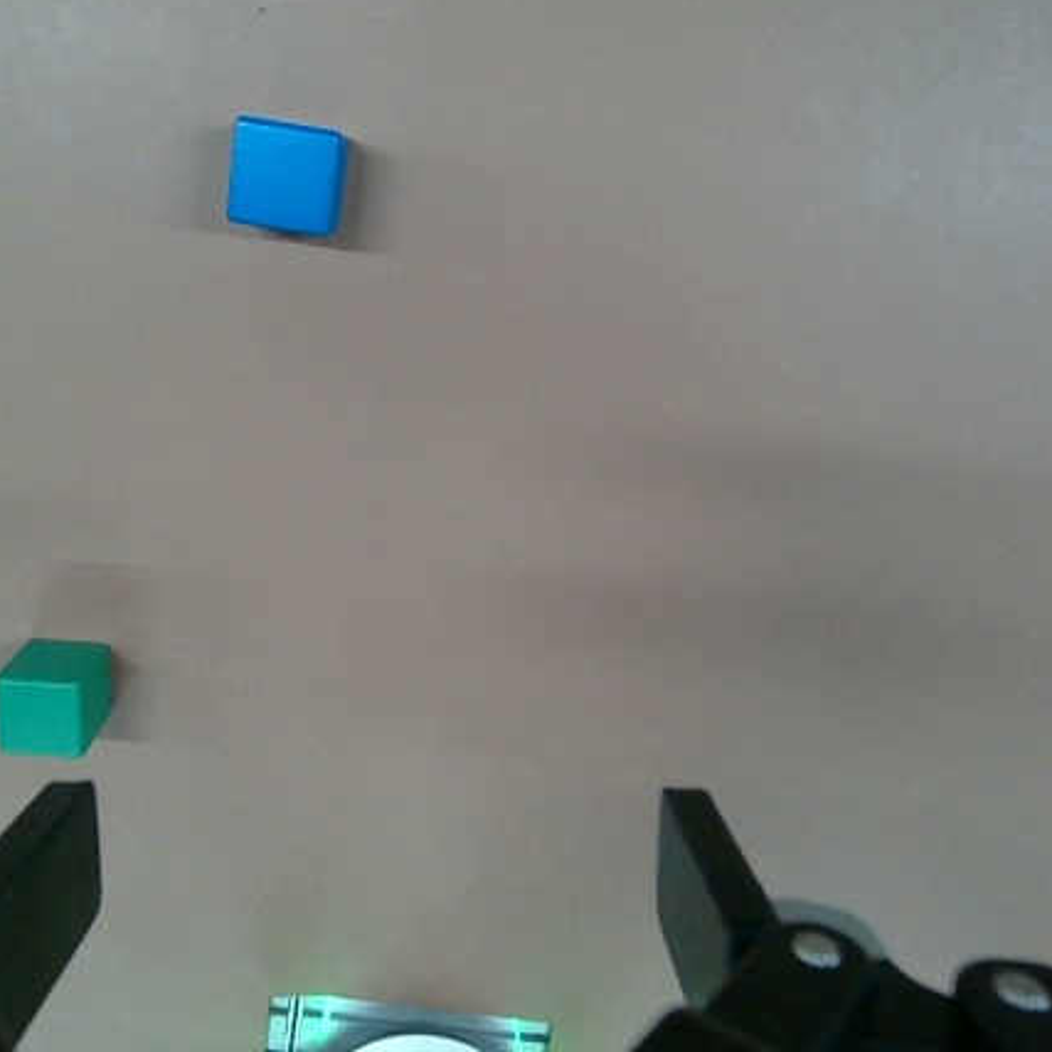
Q1. If the green cube at (x=55, y=688) tows the blue block at (x=289, y=166) behind it, which way is the pair heading in the image, right or left?
A1. left

Q2. For an observer opposite the camera and looking at it, does the blue block at (x=289, y=166) appear to the right of the green cube at (x=55, y=688)?
A2. no

